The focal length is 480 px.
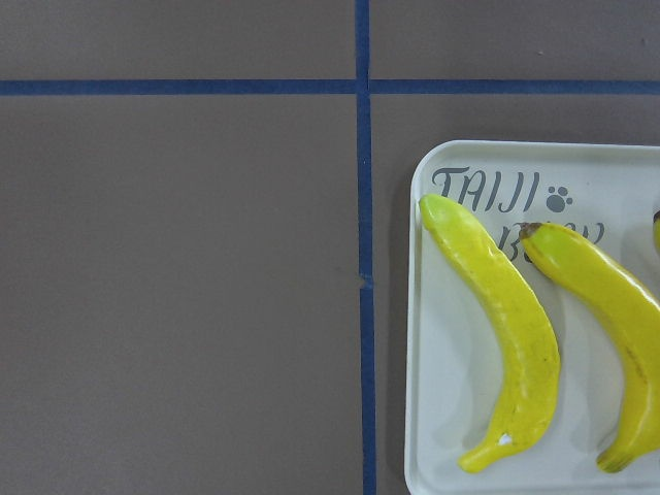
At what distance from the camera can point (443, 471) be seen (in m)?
0.351

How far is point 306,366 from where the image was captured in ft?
1.125

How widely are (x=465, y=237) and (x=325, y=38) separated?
6.54 inches

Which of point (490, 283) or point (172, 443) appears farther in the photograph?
point (172, 443)

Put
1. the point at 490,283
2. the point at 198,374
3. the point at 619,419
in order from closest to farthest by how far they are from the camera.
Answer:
1. the point at 490,283
2. the point at 198,374
3. the point at 619,419

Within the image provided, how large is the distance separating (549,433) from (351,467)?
0.150 m

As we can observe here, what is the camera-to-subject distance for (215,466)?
34.3 cm

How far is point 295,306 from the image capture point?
1.115 ft

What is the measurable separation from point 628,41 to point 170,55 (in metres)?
0.325

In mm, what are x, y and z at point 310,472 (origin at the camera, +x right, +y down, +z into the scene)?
(-14, 161, 348)

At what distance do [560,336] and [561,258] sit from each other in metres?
0.070

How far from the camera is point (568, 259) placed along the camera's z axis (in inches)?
12.69

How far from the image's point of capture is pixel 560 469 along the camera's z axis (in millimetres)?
360

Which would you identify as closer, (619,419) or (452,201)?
(452,201)

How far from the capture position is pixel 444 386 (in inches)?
13.76

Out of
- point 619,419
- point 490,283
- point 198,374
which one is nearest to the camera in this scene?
point 490,283

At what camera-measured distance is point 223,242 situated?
334 mm

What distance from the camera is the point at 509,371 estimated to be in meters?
0.336

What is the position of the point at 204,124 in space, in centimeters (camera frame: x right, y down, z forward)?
(-8.6, -8.6, 32.8)

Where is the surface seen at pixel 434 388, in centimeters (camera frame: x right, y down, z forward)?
(7.6, 10.0, 34.9)

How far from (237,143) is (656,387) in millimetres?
336

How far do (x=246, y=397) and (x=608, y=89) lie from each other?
0.343 meters

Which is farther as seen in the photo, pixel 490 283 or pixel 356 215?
pixel 356 215
